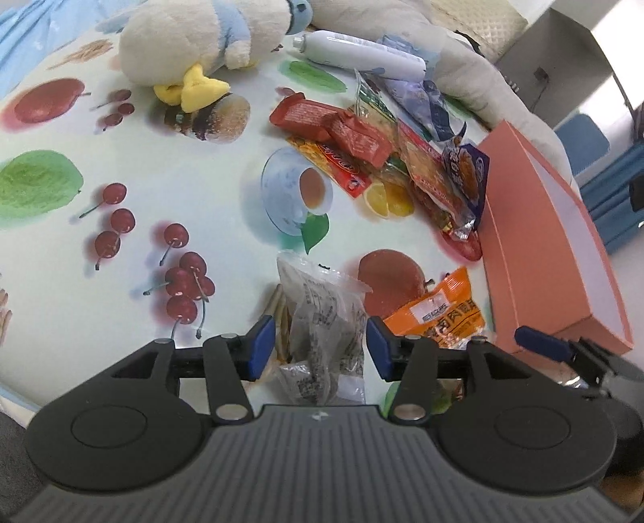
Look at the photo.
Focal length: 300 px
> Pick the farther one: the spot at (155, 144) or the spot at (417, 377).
the spot at (155, 144)
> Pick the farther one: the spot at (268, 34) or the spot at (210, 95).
the spot at (268, 34)
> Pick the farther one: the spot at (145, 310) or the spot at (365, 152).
the spot at (365, 152)
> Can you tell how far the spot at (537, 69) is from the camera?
1.422 m
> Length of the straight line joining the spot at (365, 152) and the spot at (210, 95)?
0.164 m
